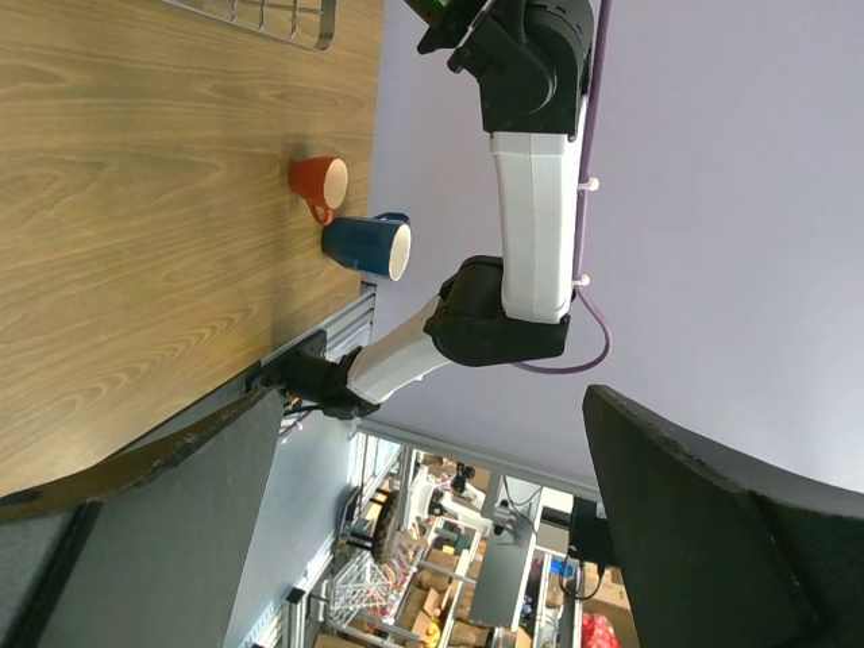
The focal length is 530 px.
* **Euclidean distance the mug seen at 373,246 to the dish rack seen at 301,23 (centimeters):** 28
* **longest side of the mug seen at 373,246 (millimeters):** 127
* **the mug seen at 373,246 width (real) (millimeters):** 77
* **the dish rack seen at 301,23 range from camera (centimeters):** 60
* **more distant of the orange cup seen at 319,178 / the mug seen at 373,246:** mug
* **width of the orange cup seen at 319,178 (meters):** 0.07
